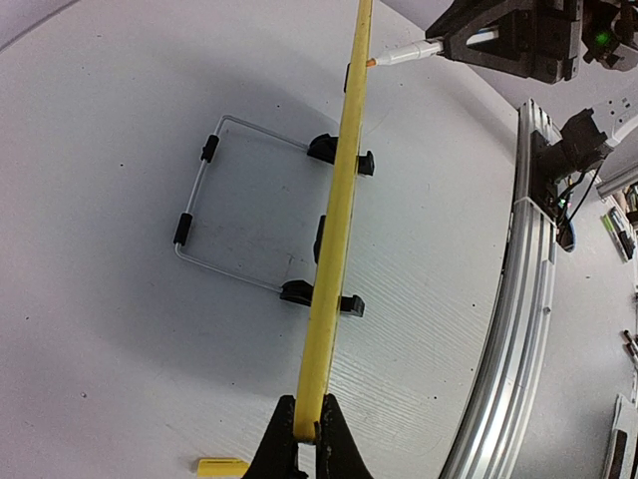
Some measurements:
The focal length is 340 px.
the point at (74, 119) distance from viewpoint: 279 millimetres
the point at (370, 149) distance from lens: 393 millimetres
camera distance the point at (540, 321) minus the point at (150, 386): 156 millimetres
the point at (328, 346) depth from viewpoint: 72 millimetres
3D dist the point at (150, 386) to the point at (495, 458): 374 millimetres
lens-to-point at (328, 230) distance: 84 millimetres
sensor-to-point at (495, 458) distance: 292 millimetres
